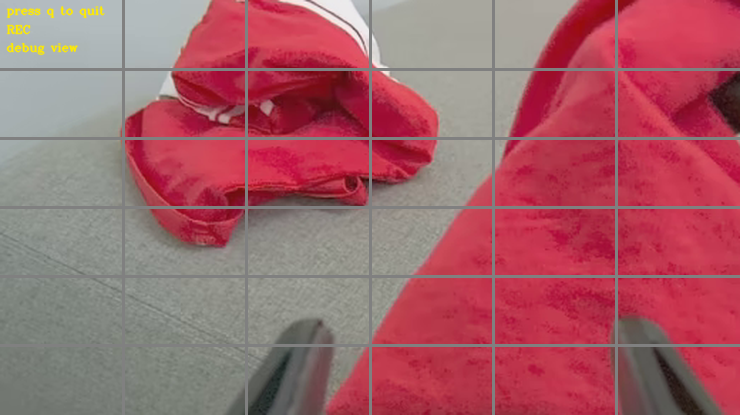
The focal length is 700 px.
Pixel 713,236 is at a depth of 5 inches.
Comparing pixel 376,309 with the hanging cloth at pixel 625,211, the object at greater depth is pixel 376,309.
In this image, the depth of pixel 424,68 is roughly 25 inches.
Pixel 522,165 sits 6 inches from the camera.
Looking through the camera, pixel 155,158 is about 18 inches away.
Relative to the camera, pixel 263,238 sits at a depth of 17 inches.
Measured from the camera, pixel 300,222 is 17 inches away.
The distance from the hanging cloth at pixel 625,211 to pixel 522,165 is 1 inch.
